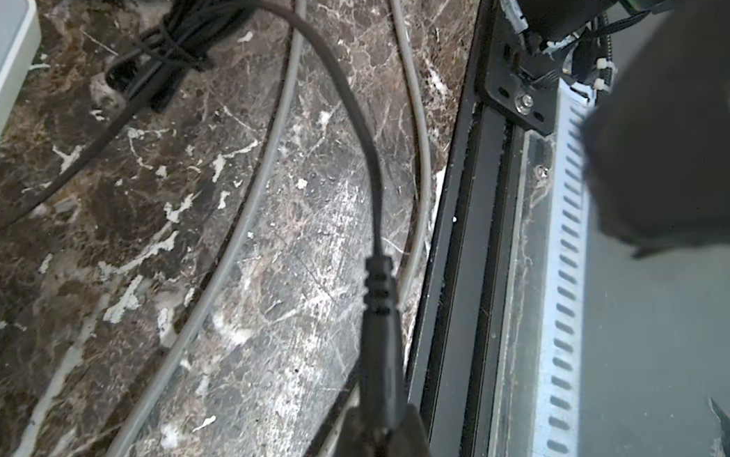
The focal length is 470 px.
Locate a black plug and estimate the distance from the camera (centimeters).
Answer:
[379,324], 8.3 centimeters

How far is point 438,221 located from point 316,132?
91mm

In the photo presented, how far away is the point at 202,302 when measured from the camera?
211 mm

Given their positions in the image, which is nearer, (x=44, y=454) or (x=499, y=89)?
(x=44, y=454)

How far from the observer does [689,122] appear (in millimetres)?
53

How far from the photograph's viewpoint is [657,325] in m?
0.365

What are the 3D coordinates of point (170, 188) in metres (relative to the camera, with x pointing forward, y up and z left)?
(0.219, 0.019, 0.090)

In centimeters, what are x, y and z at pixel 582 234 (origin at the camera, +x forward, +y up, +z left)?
(34.6, -0.2, -16.1)

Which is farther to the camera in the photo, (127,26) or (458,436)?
(458,436)

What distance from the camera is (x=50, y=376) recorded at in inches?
7.44

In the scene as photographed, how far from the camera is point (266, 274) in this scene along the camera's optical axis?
0.234m

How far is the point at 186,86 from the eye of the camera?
0.754 feet

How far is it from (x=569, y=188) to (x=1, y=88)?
0.340m

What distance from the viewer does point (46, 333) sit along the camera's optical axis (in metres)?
0.190

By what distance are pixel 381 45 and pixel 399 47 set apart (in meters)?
0.014

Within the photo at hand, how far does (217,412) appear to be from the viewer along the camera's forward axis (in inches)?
8.44

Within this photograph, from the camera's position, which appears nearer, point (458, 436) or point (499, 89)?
point (458, 436)

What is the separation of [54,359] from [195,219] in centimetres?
7.1
